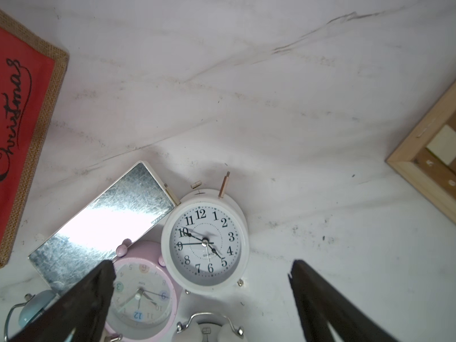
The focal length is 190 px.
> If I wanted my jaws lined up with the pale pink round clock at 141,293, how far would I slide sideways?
With respect to the gripper tips, the lateral displacement of the pale pink round clock at 141,293 is 0.065 m to the left.
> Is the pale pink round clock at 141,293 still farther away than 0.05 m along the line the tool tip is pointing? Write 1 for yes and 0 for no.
1
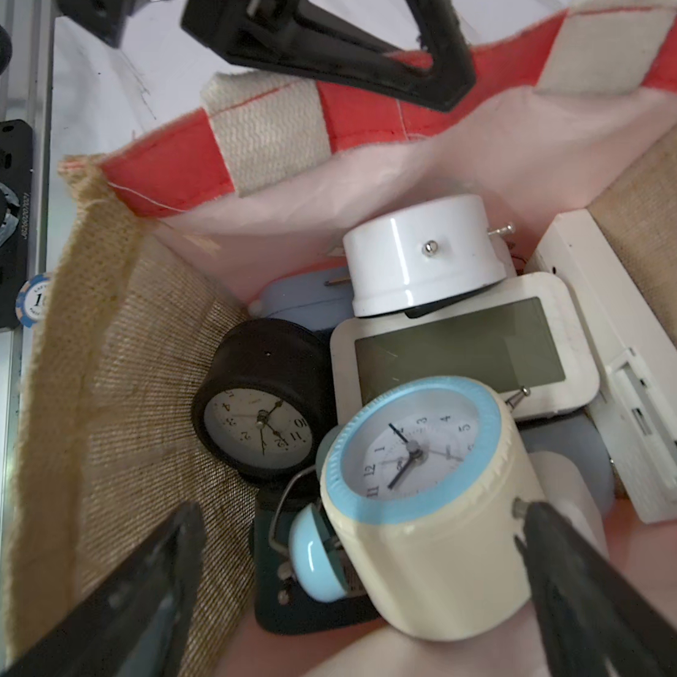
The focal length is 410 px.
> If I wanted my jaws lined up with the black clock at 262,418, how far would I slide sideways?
With respect to the gripper tips, the lateral displacement of the black clock at 262,418 is 0.060 m to the left.
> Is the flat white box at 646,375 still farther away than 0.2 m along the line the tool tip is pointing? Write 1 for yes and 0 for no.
0
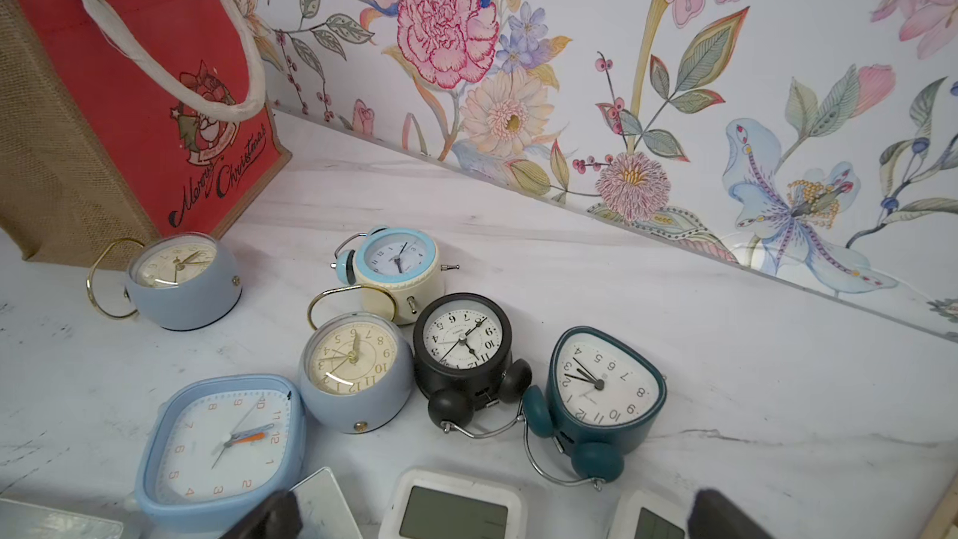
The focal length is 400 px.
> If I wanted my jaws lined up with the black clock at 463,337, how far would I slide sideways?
With respect to the gripper tips, the lateral displacement of the black clock at 463,337 is 0.027 m to the left.
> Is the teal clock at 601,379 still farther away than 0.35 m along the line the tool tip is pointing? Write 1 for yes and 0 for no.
0
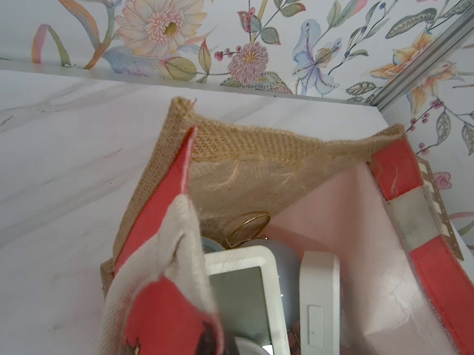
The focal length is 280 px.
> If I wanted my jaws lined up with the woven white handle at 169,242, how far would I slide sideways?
With respect to the gripper tips, the lateral displacement of the woven white handle at 169,242 is 0.017 m to the left.
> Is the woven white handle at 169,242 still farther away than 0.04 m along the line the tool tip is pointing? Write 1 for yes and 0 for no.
0
